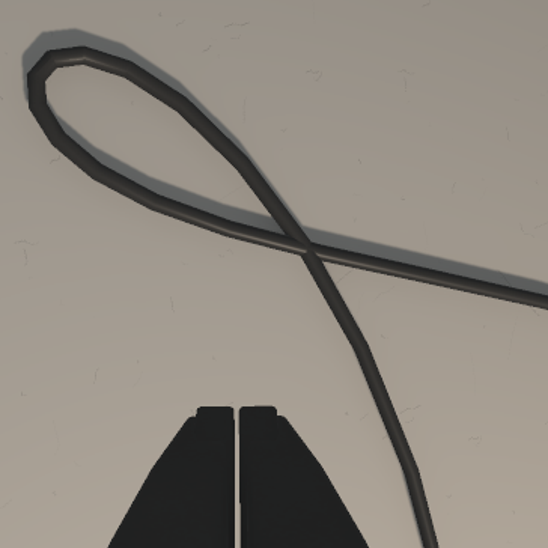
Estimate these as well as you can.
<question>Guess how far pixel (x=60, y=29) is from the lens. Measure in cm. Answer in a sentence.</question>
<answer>It's roughly 20.5cm from the lens.</answer>
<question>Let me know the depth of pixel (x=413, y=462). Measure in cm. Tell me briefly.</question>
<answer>Around 23.2cm.</answer>
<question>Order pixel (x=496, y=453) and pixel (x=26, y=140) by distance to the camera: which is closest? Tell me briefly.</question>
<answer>Looks like pixel (x=26, y=140).</answer>
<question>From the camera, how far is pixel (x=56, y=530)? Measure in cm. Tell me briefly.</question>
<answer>Looks like 19.2cm.</answer>
